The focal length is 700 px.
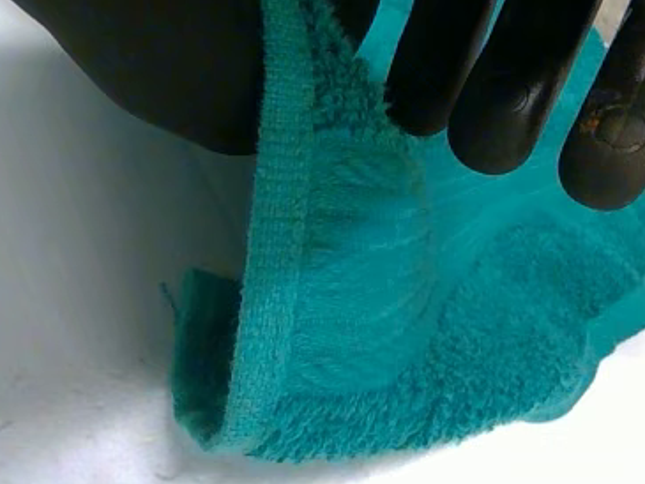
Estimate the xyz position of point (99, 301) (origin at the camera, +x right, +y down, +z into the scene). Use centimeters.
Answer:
(-4.2, 1.1, 13.8)

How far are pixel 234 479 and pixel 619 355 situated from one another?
207 mm

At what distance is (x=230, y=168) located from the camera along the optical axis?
177 mm

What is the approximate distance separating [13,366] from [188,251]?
45mm

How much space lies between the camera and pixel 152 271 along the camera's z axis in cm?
14.8

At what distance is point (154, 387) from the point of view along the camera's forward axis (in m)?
0.137

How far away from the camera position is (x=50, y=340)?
0.420ft

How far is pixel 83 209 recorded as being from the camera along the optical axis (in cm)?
14.4

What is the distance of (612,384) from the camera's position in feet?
0.896

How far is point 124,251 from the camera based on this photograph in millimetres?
146

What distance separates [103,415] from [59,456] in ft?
0.033

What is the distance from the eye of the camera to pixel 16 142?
14.1cm

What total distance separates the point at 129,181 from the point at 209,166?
0.075ft

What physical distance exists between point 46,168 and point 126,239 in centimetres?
2.1

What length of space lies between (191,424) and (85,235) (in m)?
0.042

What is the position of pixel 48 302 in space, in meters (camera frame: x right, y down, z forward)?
(-0.049, 0.011, 0.131)

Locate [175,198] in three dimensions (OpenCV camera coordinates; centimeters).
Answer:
(-3.3, -1.0, 16.0)

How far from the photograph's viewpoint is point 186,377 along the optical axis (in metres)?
0.139
